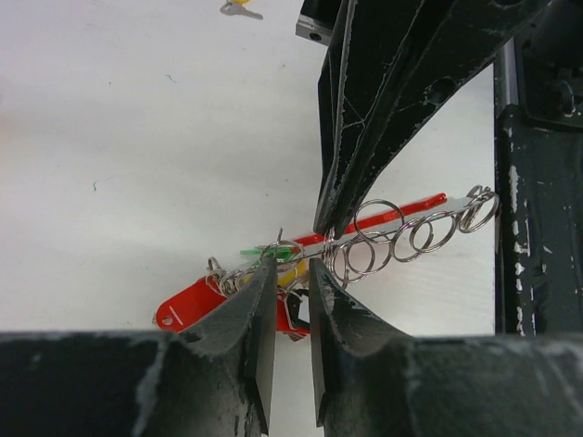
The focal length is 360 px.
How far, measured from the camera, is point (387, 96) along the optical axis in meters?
0.121

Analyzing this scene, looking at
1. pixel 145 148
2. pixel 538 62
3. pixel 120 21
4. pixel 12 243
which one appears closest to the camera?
pixel 12 243

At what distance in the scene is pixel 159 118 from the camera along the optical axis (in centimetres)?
32.6

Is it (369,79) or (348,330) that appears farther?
(369,79)

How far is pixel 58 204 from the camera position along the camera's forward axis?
27.8cm

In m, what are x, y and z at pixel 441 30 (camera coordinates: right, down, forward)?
(0.042, -0.053, 0.099)

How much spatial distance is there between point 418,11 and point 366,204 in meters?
0.178

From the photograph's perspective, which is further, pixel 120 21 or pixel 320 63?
pixel 120 21

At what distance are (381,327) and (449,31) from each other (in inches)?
3.25

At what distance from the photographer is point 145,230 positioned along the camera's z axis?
0.265 metres

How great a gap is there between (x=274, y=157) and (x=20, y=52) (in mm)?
305

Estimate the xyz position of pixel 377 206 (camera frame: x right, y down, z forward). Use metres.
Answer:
(0.065, -0.009, 0.274)

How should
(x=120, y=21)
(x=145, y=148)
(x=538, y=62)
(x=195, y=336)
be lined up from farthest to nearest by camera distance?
(x=120, y=21) → (x=538, y=62) → (x=145, y=148) → (x=195, y=336)

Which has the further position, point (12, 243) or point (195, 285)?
point (12, 243)

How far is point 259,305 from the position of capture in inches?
3.74

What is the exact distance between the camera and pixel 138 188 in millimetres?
285

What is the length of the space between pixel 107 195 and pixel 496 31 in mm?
274

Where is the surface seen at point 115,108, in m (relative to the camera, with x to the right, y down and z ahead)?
(-0.162, -0.101, 0.333)

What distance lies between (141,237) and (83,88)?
0.614 ft

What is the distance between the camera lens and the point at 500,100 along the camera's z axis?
33.8 cm

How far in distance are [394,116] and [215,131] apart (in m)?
0.222

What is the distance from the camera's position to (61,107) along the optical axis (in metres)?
0.334

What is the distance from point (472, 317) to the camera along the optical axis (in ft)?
0.754
